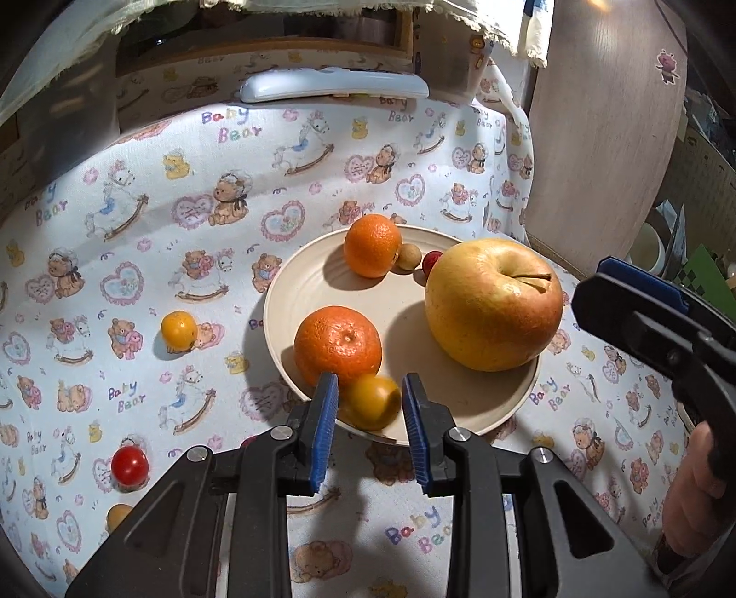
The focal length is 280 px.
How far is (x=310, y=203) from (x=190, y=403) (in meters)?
0.17

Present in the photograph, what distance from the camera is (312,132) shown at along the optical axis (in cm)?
16.4

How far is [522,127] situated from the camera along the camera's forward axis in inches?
10.31

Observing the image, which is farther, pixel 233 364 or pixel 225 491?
pixel 233 364

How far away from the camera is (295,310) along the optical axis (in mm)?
193

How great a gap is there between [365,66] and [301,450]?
0.37 m

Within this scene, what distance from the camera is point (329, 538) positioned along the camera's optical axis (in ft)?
0.35

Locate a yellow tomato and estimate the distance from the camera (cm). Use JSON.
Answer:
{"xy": [371, 401], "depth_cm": 11.8}

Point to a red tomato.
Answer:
[130,465]

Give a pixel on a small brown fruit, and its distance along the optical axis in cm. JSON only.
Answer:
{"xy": [409, 256], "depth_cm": 23.4}

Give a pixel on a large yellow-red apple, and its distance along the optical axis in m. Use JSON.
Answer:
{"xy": [492, 303], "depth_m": 0.130}

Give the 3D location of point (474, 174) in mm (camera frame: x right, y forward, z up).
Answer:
(123, 279, 150)

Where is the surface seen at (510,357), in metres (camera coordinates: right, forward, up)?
(0.079, 0.139, -0.028)

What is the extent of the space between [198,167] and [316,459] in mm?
165

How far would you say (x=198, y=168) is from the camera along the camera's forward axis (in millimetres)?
133

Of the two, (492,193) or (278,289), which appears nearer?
(278,289)

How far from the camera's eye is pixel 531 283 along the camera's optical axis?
13.4cm

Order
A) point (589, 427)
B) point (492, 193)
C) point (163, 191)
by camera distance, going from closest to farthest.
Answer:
point (163, 191)
point (589, 427)
point (492, 193)

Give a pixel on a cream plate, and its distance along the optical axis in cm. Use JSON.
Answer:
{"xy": [316, 276], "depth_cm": 22.5}

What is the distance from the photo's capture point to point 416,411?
0.09 m

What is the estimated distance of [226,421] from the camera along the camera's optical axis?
0.14 m

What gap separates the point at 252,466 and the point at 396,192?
0.25m
